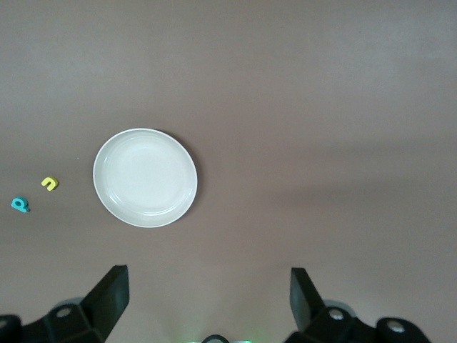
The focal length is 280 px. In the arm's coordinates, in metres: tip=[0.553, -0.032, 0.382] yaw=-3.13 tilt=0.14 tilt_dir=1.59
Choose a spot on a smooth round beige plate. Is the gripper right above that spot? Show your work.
Smooth round beige plate: pixel (145, 178)
Where the gripper would land: (222, 153)
Offset right in the image ≈ -0.154 m
Offset up in the image ≈ -0.047 m
Image right, in the arm's axes = (cos(yaw), sin(yaw)) = (cos(-3.13), sin(-3.13)) = (-1.000, -0.012)
Image up, in the arm's axes = (-sin(yaw), cos(yaw)) = (0.012, -1.000)
Move = offset right · image right + offset up · image up = -0.154 · (-1.000, -0.012) + (-0.047) · (0.012, -1.000) = (0.153, 0.049) m
New position = tip + move = (0.553, -0.032) + (0.153, 0.049) = (0.706, 0.017) m
Length of the move = √(0.153² + 0.049²) = 0.161 m
Lined up (within 0.02 m)? 0.161 ≥ 0.02, so no
